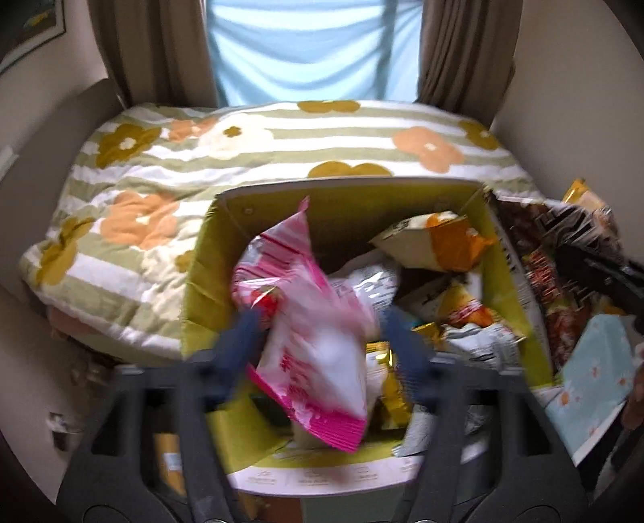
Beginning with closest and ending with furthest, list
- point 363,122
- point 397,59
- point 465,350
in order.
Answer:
point 465,350, point 363,122, point 397,59

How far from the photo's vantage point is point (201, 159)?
29.08 inches

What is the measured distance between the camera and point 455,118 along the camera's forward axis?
0.984 metres

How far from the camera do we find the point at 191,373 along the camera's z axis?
70mm

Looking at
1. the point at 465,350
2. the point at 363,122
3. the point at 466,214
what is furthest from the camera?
the point at 363,122

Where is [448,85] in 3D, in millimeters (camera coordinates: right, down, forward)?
(683, -864, 996)

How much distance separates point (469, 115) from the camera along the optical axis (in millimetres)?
1090

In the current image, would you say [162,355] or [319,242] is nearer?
[319,242]

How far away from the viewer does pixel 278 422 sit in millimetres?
199

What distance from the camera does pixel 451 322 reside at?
7.92 inches

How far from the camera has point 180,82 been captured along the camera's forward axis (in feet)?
2.980

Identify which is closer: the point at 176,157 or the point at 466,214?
the point at 466,214

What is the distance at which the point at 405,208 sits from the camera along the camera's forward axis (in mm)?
262

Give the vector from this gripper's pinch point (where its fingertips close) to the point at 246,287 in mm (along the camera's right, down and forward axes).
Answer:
(-57, -3, 50)

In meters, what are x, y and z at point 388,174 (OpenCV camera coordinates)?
(0.204, -0.221, 0.720)

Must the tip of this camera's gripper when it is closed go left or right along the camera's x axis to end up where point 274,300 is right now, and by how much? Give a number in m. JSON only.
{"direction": "left", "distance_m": 0.034}

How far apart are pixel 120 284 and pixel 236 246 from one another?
42.3 centimetres

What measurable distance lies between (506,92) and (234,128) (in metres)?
1.382

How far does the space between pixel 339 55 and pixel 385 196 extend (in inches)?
47.72

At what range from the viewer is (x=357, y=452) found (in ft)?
0.492

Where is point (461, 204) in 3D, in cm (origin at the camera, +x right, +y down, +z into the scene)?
(17.1, -5.1, 26.6)

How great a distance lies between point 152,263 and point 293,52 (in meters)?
1.165

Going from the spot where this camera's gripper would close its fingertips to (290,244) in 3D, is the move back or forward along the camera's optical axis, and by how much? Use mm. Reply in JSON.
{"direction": "forward", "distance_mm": 83}

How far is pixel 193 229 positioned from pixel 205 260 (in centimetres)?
44.7

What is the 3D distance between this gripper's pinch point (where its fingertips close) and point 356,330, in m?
0.054

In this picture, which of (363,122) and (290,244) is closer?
(290,244)

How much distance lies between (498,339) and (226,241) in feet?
0.827
